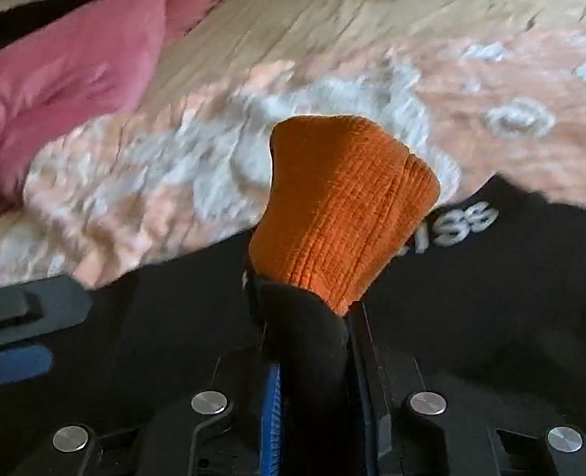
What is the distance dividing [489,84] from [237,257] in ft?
0.982

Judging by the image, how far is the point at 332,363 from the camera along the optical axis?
0.094 m

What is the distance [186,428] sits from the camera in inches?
2.84

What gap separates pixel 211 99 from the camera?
543 mm

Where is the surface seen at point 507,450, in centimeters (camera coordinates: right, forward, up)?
(3.7, 6.7, -3.9)

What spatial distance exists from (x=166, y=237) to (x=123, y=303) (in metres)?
0.078

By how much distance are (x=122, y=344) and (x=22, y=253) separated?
0.233m

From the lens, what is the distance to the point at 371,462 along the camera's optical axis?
6.7 cm

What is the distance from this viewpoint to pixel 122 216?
0.397 m

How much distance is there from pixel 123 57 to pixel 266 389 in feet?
2.169

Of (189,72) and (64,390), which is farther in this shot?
(189,72)

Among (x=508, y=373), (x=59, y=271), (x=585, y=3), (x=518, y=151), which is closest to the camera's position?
(x=508, y=373)

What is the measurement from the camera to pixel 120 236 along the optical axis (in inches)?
13.73

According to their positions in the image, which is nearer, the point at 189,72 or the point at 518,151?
the point at 518,151

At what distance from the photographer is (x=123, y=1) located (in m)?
0.694

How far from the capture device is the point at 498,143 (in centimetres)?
32.1

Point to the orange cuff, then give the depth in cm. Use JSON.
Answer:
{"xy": [342, 213], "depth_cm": 10.5}

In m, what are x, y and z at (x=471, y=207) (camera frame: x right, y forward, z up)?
(0.109, 0.261, 0.018)
